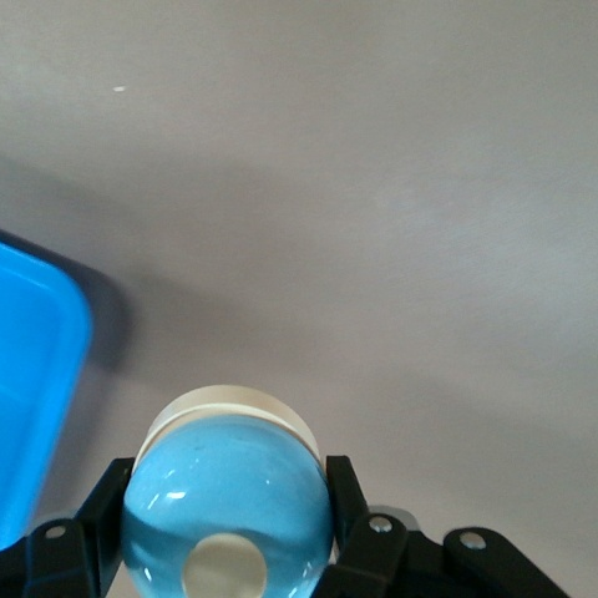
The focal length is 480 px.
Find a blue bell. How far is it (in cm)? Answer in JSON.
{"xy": [228, 503], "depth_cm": 11.4}
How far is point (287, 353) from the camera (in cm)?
29.5
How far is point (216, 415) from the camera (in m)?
0.131
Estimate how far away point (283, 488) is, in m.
0.118
